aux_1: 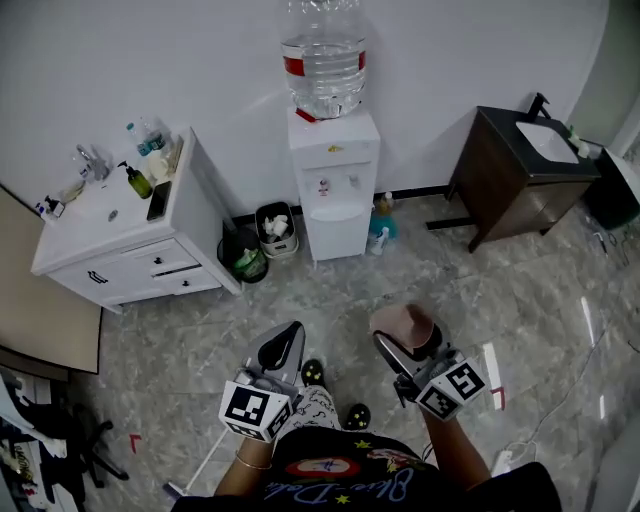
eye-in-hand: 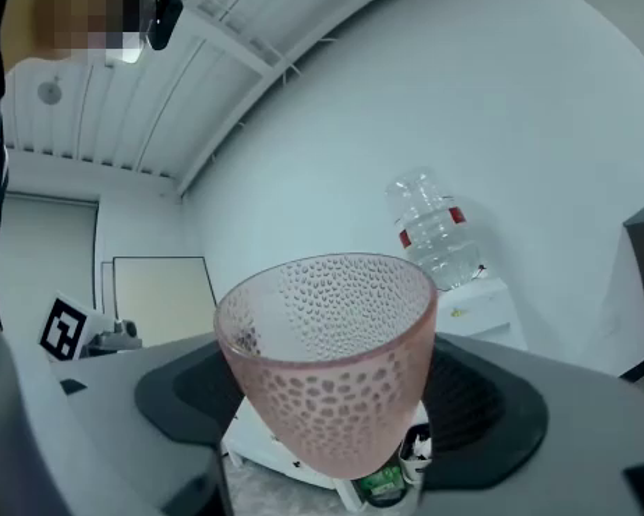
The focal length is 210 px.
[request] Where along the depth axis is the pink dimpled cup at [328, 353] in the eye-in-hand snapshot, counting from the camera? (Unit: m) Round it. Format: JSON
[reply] {"answer_m": 0.1}
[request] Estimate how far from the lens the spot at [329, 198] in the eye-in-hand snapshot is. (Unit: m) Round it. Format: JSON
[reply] {"answer_m": 1.2}
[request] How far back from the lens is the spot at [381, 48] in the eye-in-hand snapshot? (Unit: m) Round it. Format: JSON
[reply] {"answer_m": 0.9}
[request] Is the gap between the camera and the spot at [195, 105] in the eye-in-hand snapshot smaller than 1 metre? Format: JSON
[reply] {"answer": false}
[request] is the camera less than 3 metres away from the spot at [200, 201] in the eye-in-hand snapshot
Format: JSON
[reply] {"answer": true}
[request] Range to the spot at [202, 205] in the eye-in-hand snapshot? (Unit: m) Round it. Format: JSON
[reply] {"answer_m": 2.2}
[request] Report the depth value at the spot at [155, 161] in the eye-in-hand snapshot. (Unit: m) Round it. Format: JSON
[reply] {"answer_m": 1.8}
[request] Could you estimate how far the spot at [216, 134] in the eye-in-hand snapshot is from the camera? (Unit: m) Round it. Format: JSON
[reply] {"answer_m": 1.7}
